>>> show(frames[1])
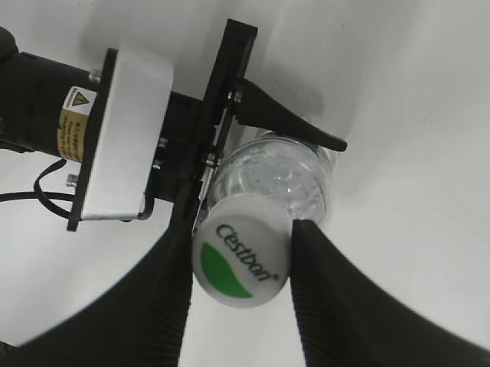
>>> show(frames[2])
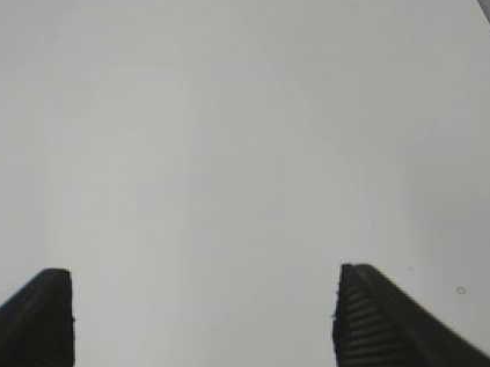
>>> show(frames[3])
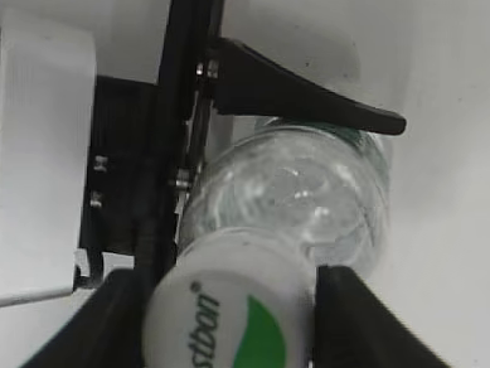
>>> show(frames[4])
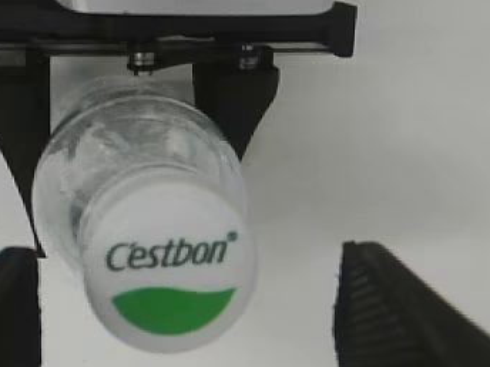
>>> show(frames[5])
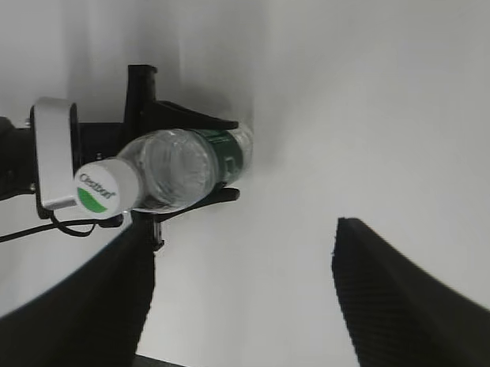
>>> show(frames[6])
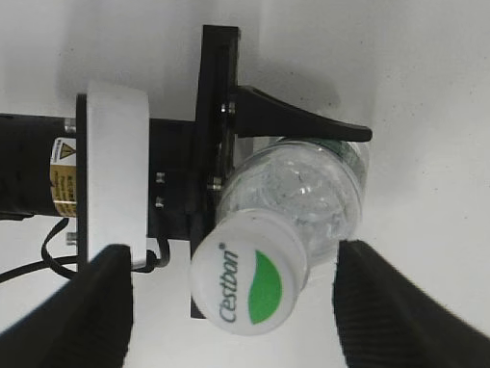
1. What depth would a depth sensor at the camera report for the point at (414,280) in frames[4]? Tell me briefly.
It's roughly 106 millimeters from the lens.
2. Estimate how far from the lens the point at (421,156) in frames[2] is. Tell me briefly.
Roughly 462 millimeters.
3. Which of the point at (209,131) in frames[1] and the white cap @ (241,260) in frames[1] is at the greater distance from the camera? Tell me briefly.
The point at (209,131) in frames[1] is deeper.
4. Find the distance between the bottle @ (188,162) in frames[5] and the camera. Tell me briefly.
Approximately 285 millimeters.
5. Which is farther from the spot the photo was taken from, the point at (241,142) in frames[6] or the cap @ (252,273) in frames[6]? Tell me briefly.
The more distant is the point at (241,142) in frames[6].
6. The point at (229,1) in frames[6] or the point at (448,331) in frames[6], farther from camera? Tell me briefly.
The point at (229,1) in frames[6] is further away.
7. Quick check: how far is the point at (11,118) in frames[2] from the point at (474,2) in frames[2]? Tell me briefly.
Close to 457 millimeters.
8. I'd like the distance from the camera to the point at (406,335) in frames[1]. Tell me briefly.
63 millimeters, roughly.
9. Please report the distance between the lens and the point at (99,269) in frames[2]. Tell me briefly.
380 millimeters or so.
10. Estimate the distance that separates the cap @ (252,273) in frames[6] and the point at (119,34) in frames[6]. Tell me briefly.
The distance is about 263 millimeters.
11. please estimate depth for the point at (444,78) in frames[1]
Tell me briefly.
Around 272 millimeters.
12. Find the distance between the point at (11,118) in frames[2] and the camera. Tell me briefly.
The depth is 448 millimeters.
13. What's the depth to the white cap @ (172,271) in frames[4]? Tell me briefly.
133 millimeters from the camera.
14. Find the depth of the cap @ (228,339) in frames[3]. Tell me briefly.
118 millimeters from the camera.
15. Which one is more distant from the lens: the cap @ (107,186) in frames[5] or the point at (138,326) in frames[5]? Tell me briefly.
My answer is the cap @ (107,186) in frames[5].
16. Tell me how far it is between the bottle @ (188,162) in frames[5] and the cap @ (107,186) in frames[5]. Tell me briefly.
Roughly 74 millimeters in a straight line.
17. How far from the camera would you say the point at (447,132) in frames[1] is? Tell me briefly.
Depth: 278 millimeters.
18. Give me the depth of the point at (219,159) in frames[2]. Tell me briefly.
Looks like 445 millimeters.
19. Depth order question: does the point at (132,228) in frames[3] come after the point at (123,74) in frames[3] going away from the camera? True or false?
False
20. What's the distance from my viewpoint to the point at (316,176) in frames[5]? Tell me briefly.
Estimated at 375 millimeters.
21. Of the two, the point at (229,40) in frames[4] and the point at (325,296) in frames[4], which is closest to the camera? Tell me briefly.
The nearer one is the point at (229,40) in frames[4].
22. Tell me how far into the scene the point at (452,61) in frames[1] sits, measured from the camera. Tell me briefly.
Roughly 269 millimeters.
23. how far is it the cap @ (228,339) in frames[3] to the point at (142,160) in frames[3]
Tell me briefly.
Best guess: 115 millimeters.
